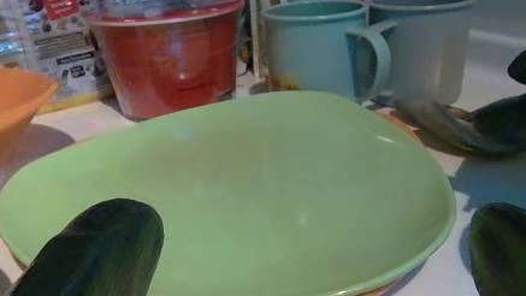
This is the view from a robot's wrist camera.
- With an aperture of 0.053 m, is the gripper too narrow for the green mug?
A) Yes
B) No
- A
- The spot occupied by the green mug located at (324, 47) is where the green plate located at (297, 201) needs to end up; what move in the camera's left/right, up/down and forward/back directions gets it there?
A) left 0.026 m, up 0.112 m, forward 0.105 m
B) right 0.026 m, down 0.112 m, forward 0.105 m
C) right 0.026 m, up 0.112 m, forward 0.105 m
D) left 0.026 m, down 0.112 m, forward 0.105 m
- C
